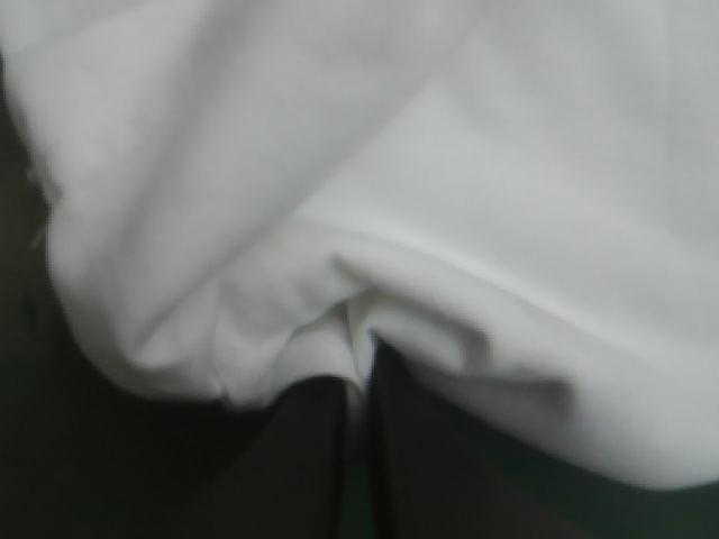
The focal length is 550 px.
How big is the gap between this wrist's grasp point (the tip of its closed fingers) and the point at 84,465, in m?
0.062

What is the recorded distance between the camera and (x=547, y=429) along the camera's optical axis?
121 millimetres

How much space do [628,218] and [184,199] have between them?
9.7 cm

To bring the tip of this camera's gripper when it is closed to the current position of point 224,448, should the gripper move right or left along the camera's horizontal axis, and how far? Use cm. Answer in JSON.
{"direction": "left", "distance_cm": 3.1}

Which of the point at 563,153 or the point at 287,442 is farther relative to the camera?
the point at 563,153

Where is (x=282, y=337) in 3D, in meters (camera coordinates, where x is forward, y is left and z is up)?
(0.106, 0.014, -0.018)

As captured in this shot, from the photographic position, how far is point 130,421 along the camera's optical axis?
12.1cm

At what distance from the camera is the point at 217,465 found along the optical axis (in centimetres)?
12.5

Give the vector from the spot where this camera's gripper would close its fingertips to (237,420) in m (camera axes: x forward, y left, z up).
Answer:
(0.002, 0.027, -0.008)

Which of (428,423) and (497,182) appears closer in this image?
(428,423)

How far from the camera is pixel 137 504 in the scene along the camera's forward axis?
0.125 meters

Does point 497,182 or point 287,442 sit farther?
point 497,182

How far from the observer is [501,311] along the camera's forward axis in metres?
0.111

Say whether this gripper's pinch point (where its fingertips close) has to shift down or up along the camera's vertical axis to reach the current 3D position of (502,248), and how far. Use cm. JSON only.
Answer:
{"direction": "up", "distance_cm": 3.0}

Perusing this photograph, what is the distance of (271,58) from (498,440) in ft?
0.330

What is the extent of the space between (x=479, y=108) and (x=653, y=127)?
4.3 cm

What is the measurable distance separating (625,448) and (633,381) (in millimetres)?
14

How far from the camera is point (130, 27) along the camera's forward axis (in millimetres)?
107

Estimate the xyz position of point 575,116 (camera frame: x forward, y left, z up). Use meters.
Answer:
(0.125, -0.049, 0.028)

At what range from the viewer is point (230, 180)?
0.327ft

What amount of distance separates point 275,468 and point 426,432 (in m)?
0.023

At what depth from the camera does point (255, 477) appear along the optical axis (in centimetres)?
7.1

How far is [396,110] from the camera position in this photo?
114 millimetres

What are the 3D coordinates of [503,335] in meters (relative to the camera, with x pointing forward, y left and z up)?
(0.109, -0.029, -0.018)

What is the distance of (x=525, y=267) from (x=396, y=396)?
1.74 inches
